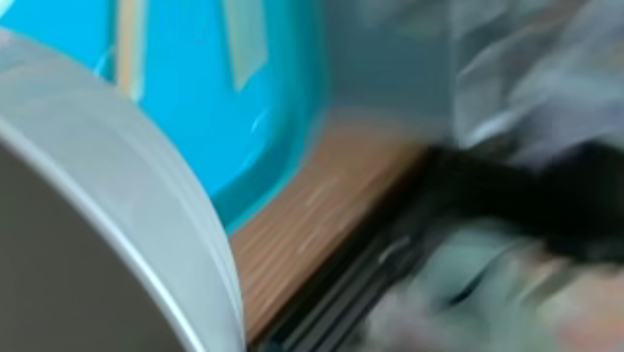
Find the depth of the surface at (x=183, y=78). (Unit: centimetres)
It's 27.9 centimetres away.
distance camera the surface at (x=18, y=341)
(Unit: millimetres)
It's roughly 124 millimetres from the lens.
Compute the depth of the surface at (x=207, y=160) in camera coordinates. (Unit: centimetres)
It's roughly 30.6 centimetres from the lens.
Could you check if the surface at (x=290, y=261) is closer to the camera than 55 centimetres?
Yes.
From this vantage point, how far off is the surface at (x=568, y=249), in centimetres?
Approximately 43.9 centimetres.
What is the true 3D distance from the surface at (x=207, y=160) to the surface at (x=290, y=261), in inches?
Close to 4.6 inches.
